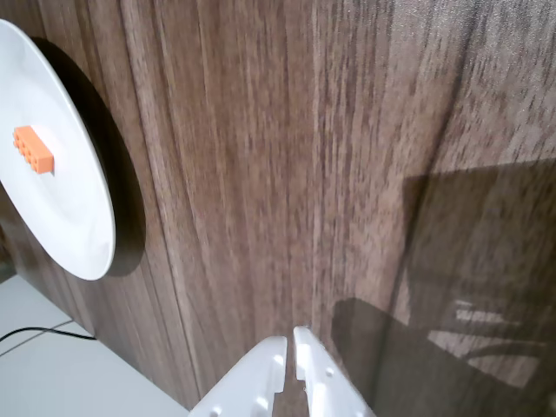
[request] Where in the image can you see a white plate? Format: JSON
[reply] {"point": [74, 226]}
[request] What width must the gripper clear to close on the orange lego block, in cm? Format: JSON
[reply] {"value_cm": 1.6}
